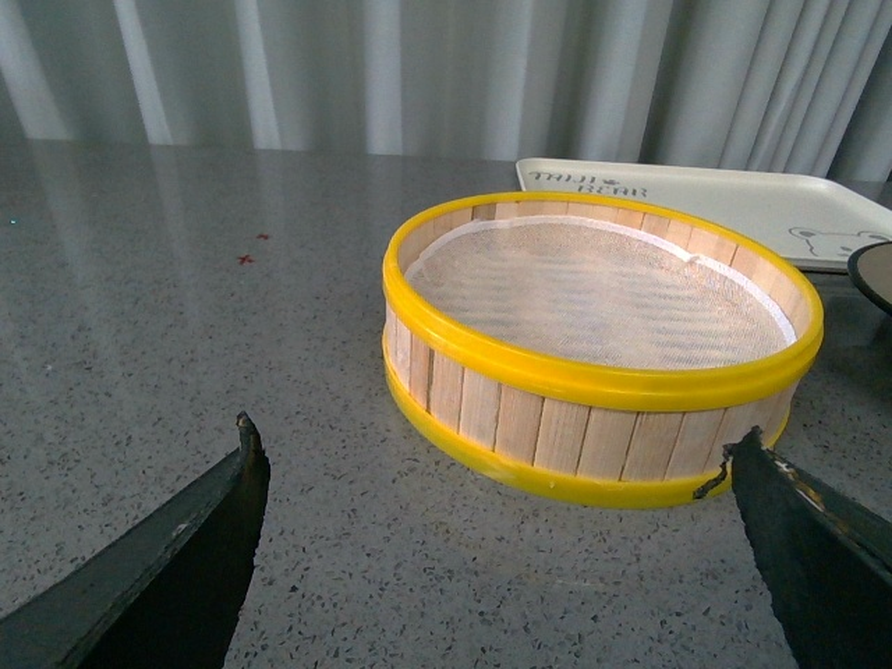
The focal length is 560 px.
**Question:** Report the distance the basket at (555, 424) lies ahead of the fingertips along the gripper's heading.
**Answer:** 96 millimeters in the pointing direction.

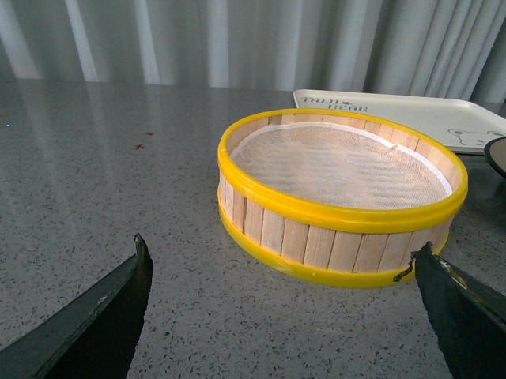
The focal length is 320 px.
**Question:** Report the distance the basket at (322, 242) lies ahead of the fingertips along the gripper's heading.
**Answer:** 94 millimeters in the pointing direction.

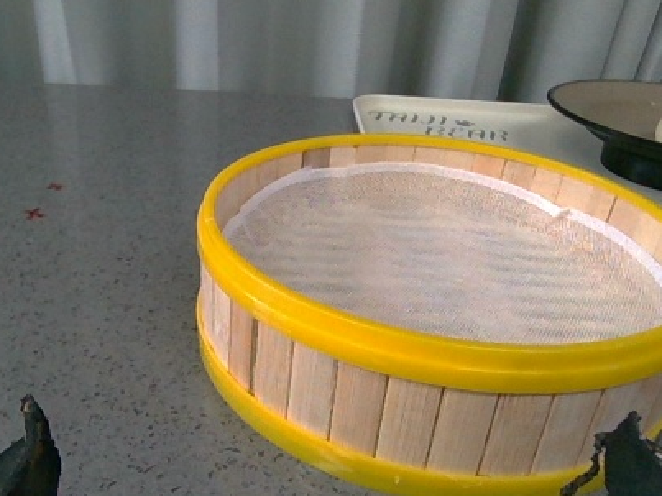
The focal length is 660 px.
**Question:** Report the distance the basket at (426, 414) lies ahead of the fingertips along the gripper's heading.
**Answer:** 94 millimeters in the pointing direction.

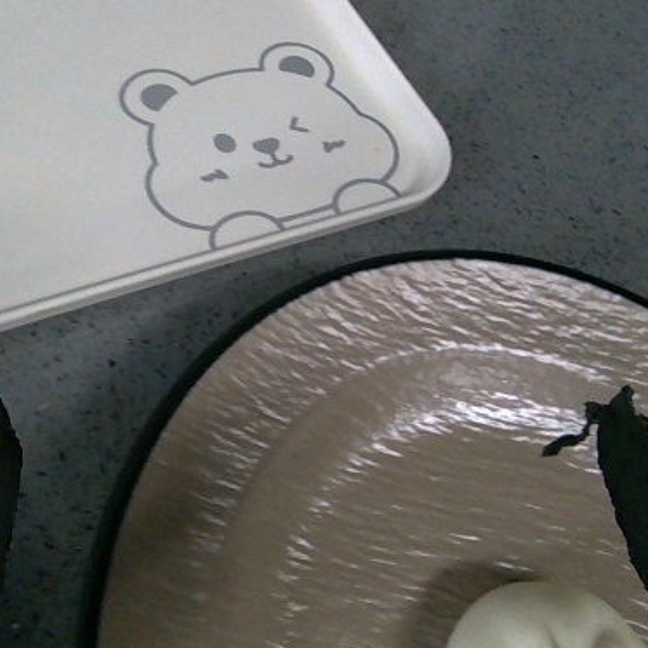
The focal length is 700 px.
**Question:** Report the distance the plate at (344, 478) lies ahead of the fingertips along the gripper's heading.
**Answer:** 63 millimeters in the pointing direction.

